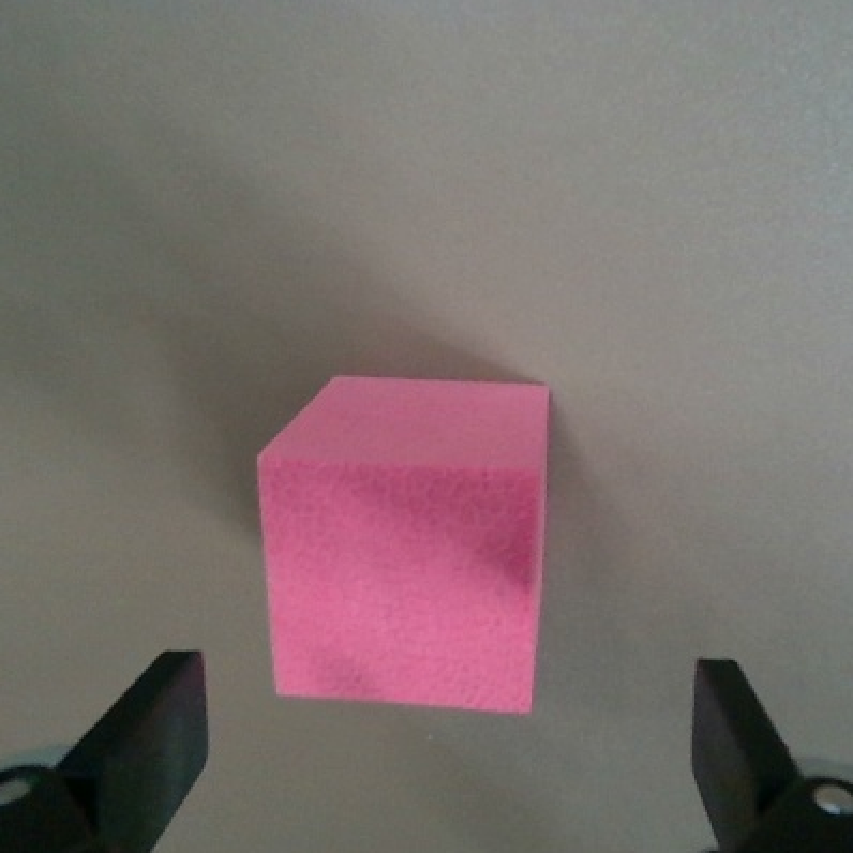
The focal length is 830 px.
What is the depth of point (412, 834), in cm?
27.3
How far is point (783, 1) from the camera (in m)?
0.188
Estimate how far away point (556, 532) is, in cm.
23.4
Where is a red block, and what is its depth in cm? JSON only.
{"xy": [406, 545], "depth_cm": 16.9}
